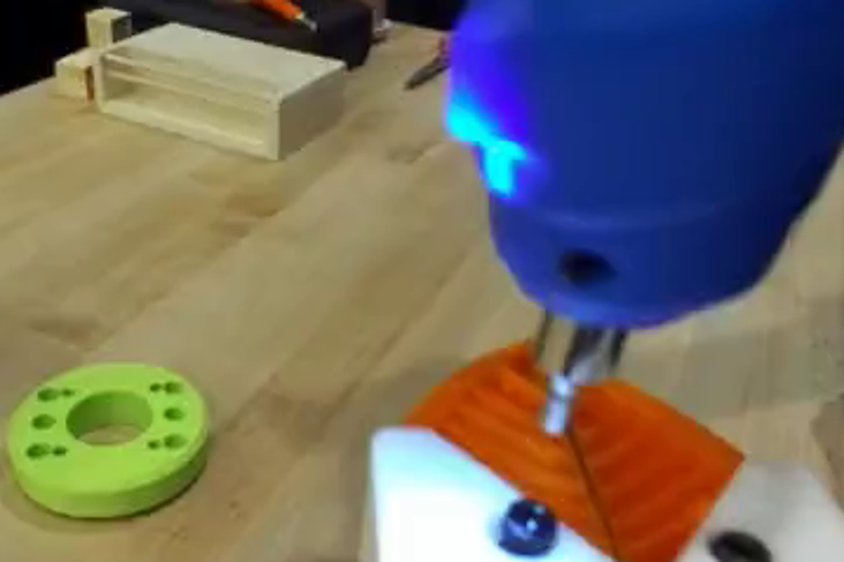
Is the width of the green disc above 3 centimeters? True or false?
true
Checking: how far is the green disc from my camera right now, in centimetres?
around 35.4 centimeters
